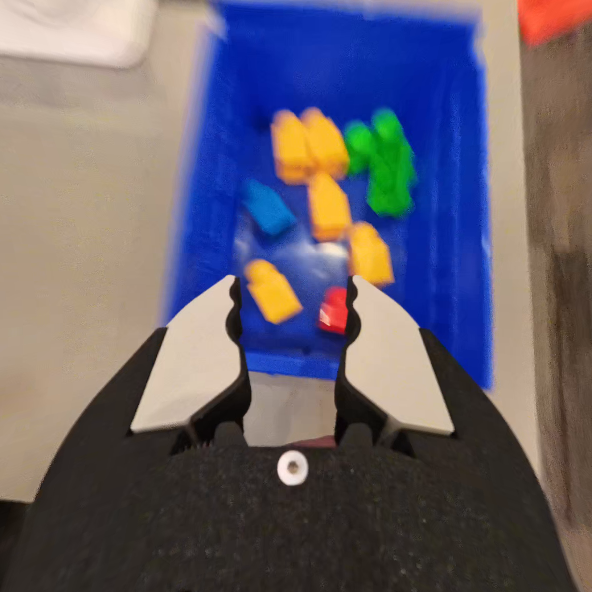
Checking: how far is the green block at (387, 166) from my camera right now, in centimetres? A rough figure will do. 26 centimeters
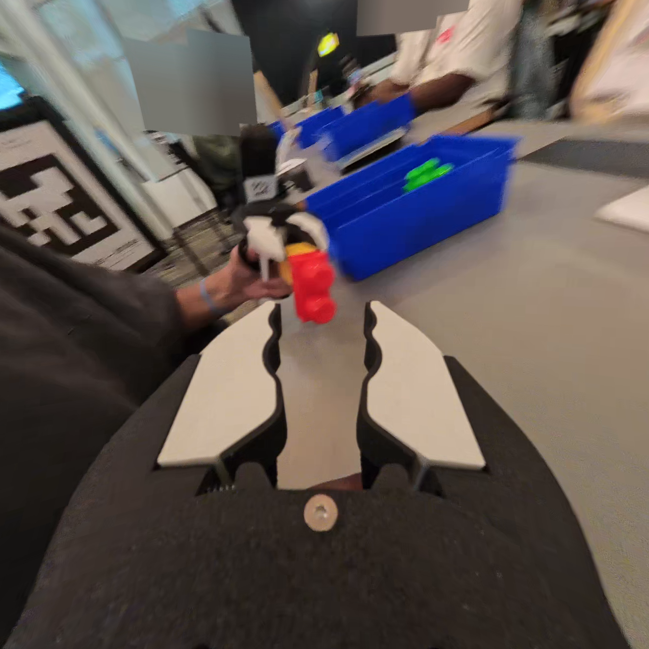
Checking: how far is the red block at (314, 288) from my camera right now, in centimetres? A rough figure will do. 24 centimeters
